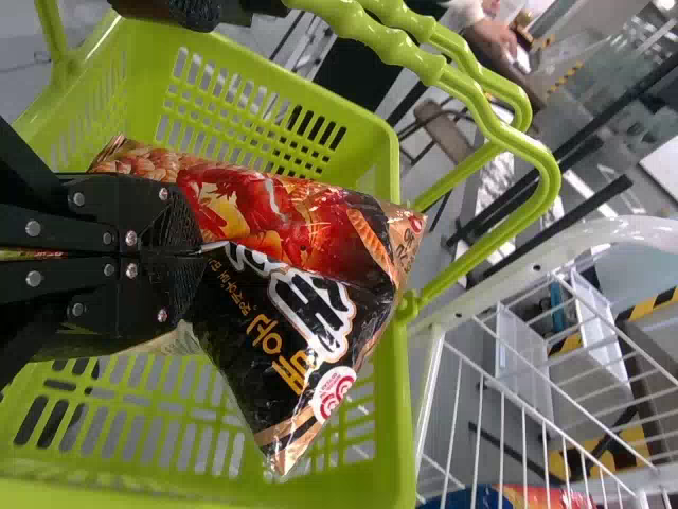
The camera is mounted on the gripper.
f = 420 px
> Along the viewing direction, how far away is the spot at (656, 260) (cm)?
209.4 centimetres
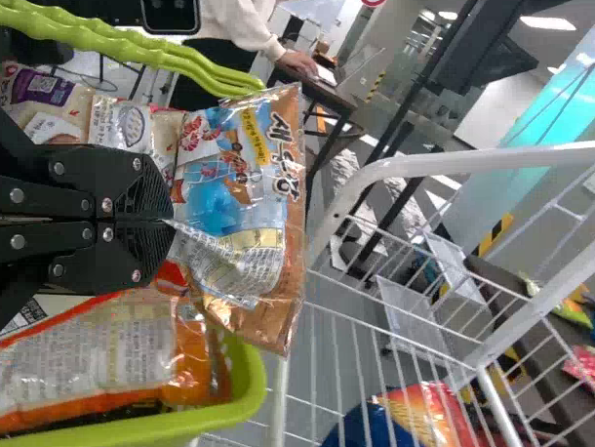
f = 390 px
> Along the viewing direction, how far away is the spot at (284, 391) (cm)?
29.0 centimetres
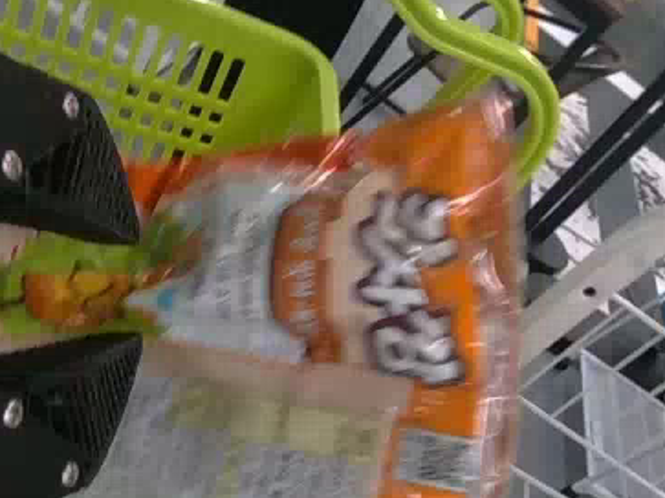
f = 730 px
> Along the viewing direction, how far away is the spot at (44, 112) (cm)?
14.4 centimetres
